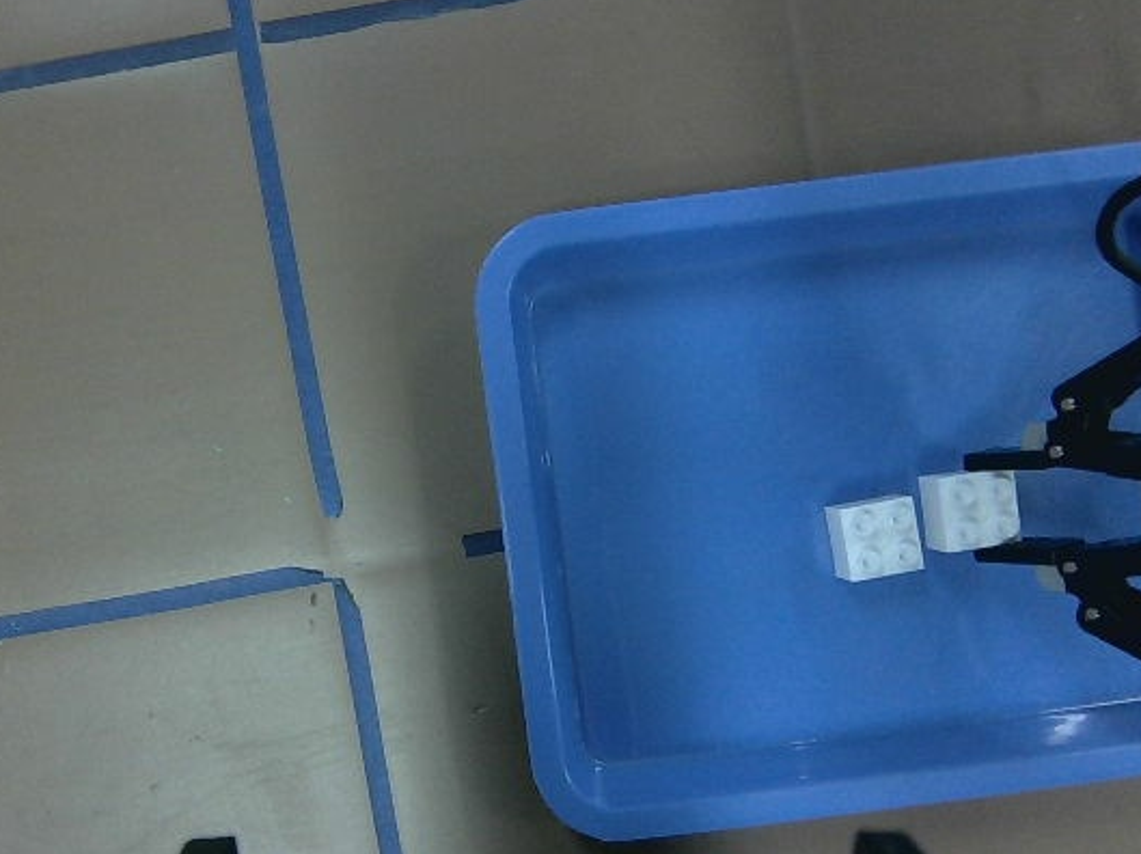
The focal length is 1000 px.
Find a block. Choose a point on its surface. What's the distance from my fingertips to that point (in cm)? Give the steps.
Where the fingertips would meet: at (550, 844), depth ~ 16.0 cm
Block: at (872, 535), depth ~ 42.9 cm
Ahead = object depth - fingertip depth = 42.9 - 16.0 = 26.9 cm
Right of the fingertips ~ 15.8 cm
Down from the fingertips ~ -3.5 cm
Total distance = sqrt(ahead**2 + right**2 + down**2) = sqrt(26.9**2 + 15.8**2 + (-3.5)**2) = 31.4 cm
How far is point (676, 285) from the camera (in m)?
0.444
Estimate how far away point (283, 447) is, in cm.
44.9
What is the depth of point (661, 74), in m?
0.442
